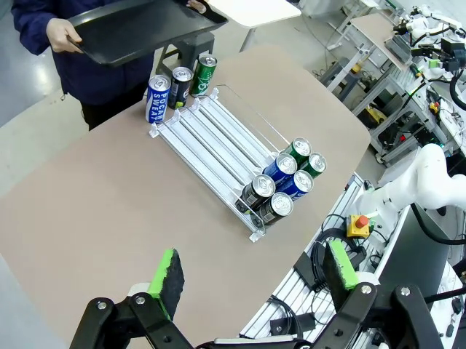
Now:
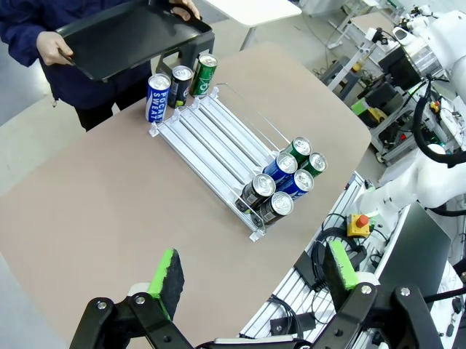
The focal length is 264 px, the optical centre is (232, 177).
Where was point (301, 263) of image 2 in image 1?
[300, 264]
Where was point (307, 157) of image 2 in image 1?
[307, 158]
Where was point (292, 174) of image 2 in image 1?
[292, 175]
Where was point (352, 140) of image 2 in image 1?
[351, 141]
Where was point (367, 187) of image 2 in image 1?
[366, 188]
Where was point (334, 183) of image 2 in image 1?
[334, 184]
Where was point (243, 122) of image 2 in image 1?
[243, 123]
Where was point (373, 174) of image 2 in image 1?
[373, 175]
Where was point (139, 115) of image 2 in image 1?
[139, 116]
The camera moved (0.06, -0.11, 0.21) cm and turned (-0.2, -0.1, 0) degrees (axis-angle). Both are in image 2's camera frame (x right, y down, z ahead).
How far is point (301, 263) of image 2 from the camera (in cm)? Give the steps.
Same point in image 1: (300, 264)
Lens distortion: too large to triangulate
Depth ≈ 78.5 cm
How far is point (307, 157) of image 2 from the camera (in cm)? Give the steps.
Same point in image 1: (307, 158)
Lens distortion: small
Corrected for the turn = (307, 158) rotated by (0.2, 0.1, 0) degrees = (308, 157)
Shift in x = 308 - 307 = 1 px, too small to triangulate
Depth ≈ 60.7 cm
